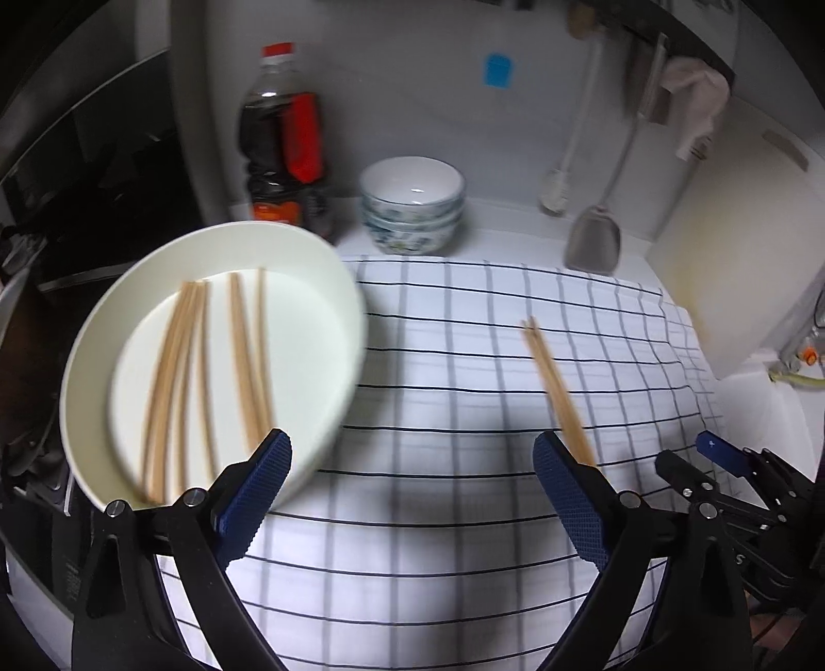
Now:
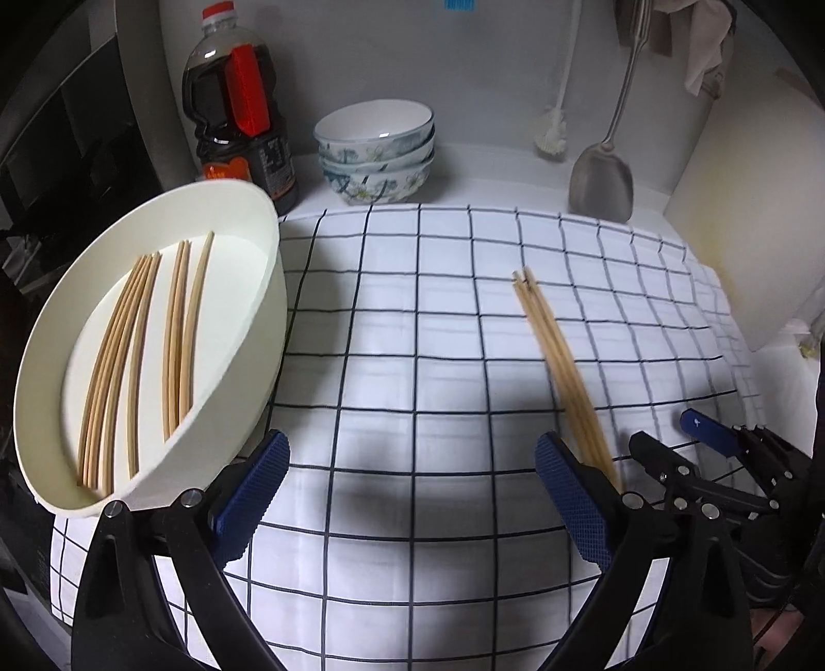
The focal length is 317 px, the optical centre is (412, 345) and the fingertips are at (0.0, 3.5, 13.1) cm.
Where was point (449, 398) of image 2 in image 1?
[476, 420]
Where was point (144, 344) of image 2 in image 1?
[210, 364]
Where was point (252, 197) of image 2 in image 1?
[313, 244]
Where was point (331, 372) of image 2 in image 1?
[386, 401]
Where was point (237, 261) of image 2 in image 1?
[297, 299]
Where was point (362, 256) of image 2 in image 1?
[401, 303]
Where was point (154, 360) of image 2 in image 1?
[224, 381]
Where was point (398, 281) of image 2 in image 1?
[433, 326]
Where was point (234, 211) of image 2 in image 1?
[291, 253]
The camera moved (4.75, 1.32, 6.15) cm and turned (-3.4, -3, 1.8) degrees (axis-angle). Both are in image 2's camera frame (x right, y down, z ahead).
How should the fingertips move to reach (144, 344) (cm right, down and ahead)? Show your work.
In image 1: (210, 364)
Lens distortion: too large to triangulate
Depth by eye ≈ 18.5 cm
Right of the camera ≈ -21.4 cm
Down from the camera ≈ -0.1 cm
Offset = (right, down, depth) - fingertips = (-21.4, -0.1, 18.5) - (0.0, 3.5, 13.1) = (-21.4, -3.6, 5.4) cm
Between the fingers? no
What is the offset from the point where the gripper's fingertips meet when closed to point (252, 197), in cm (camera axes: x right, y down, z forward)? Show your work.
In image 1: (313, 244)
Lens distortion: too large to triangulate
Depth by eye ≈ 19.8 cm
Right of the camera ≈ -12.1 cm
Down from the camera ≈ -11.1 cm
Offset = (right, down, depth) - fingertips = (-12.1, -11.1, 19.8) - (0.0, 3.5, 13.1) = (-12.1, -14.6, 6.7) cm
Between the fingers? no
